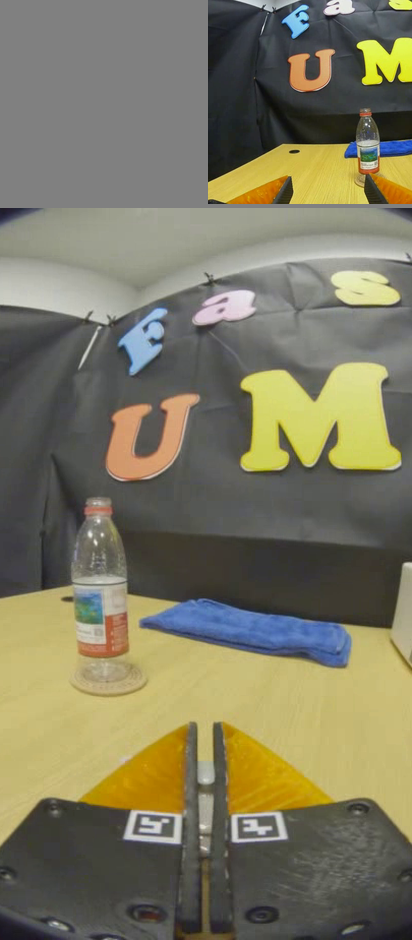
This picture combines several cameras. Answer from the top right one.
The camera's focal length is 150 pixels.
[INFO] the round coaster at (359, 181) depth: 29.1 cm
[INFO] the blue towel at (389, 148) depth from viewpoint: 46.2 cm
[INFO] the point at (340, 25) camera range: 73.9 cm
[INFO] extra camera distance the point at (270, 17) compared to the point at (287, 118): 16.5 cm
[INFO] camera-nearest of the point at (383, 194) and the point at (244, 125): the point at (383, 194)
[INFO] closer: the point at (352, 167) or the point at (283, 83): the point at (352, 167)
